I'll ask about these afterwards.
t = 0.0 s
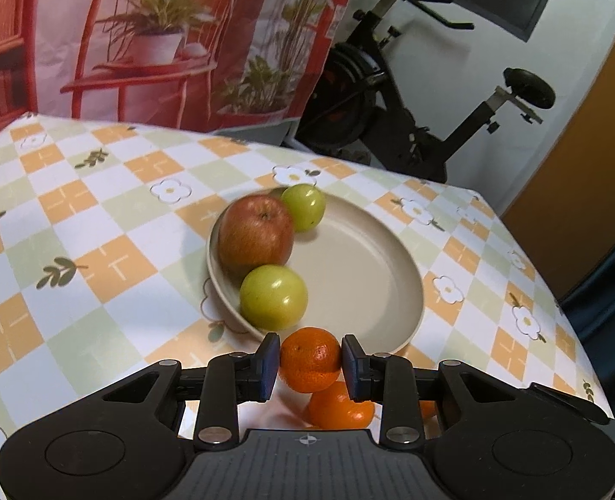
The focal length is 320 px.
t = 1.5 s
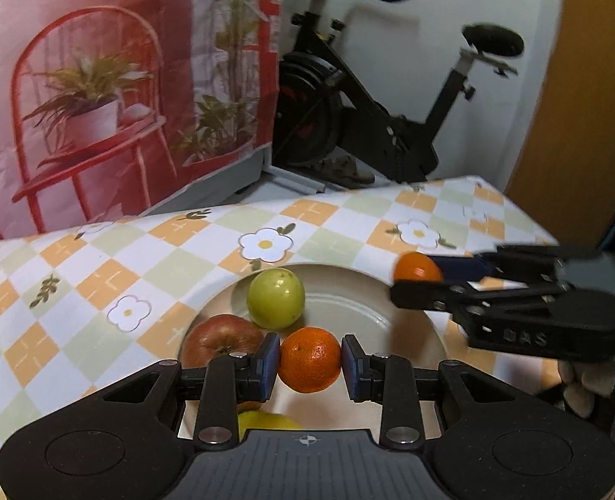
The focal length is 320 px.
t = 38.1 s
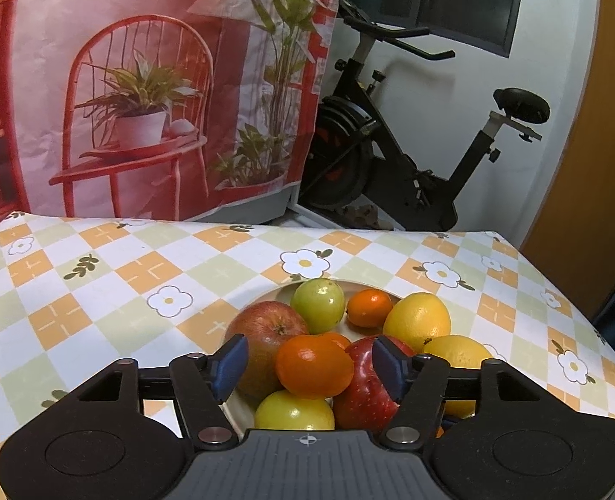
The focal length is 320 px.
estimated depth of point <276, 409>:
0.16 m.
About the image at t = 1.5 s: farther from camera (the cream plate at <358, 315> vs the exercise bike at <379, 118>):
The exercise bike.
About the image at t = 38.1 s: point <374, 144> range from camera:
1.25 m.
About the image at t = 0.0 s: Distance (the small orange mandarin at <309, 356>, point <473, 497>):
0.11 m.
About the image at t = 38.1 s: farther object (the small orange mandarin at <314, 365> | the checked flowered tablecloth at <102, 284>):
The checked flowered tablecloth.
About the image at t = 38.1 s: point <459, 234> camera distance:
0.52 m.
